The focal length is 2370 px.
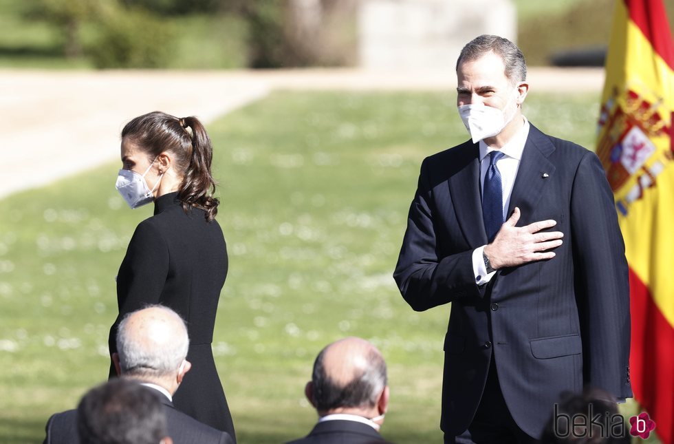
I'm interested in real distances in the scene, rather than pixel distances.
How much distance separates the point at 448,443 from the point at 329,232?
28.5 m

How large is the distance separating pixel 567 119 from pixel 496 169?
39787 mm

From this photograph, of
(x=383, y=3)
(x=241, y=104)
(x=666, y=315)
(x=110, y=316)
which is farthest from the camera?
(x=383, y=3)

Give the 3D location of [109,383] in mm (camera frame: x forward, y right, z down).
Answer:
(5699, -547, 386)

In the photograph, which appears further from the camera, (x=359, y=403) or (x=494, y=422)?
(x=494, y=422)

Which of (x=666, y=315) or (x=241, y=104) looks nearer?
(x=666, y=315)

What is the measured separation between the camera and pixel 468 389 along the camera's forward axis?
826 cm

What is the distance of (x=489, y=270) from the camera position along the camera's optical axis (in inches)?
316

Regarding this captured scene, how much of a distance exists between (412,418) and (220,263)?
10500mm

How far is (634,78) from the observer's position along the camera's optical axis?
13570 millimetres

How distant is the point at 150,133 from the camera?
8.44 meters

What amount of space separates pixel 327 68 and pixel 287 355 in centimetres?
4317

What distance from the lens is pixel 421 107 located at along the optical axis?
52219 mm

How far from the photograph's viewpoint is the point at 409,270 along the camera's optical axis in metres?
8.36

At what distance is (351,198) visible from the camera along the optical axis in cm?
4100

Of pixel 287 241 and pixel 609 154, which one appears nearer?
pixel 609 154

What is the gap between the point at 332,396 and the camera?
631 centimetres

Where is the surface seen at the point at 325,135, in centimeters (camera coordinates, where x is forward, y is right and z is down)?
(4975, -24, -182)

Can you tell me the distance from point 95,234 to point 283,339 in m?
10.9

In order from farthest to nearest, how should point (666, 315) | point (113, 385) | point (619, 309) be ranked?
1. point (666, 315)
2. point (619, 309)
3. point (113, 385)

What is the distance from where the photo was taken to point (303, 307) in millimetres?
28531

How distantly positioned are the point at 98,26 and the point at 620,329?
72.6 metres

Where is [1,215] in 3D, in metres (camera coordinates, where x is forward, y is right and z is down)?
(37.53, -5.31, -0.11)
